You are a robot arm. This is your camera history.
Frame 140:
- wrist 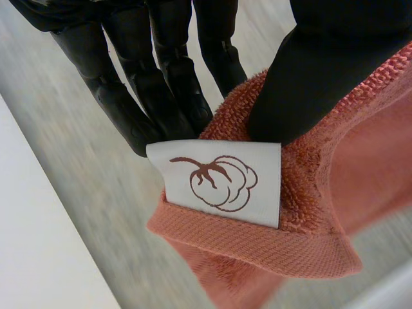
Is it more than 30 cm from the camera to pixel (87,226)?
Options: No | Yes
Yes
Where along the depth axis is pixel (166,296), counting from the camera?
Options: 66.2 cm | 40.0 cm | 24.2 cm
40.0 cm
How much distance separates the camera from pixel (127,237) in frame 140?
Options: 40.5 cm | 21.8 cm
40.5 cm
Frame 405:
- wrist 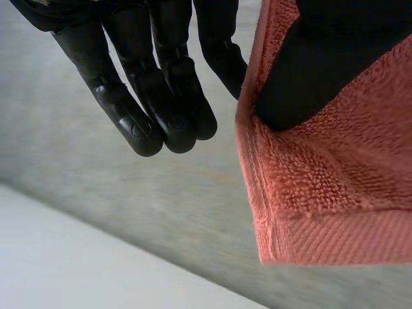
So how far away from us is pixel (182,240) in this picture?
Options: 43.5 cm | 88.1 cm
43.5 cm
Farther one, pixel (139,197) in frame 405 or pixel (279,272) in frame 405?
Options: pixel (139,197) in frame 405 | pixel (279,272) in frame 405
pixel (139,197) in frame 405
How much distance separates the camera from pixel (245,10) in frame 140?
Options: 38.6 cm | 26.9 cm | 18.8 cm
38.6 cm
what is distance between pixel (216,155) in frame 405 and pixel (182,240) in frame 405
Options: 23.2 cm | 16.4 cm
16.4 cm
